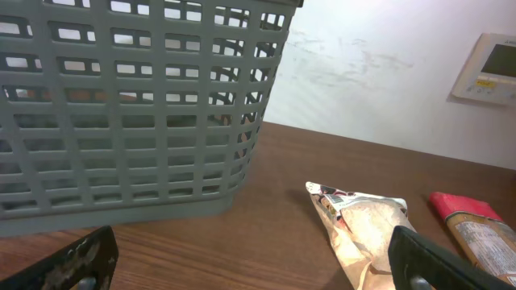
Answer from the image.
> How far does the hand need to go straight ahead to be even with the packet at x=360, y=217 (m)?
0.180 meters
> Is the basket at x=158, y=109 on the left or right of the gripper as seen in the photo?
left
> lateral delta fingertips to the packet at x=360, y=217
Give it in m.
right 0.126 meters
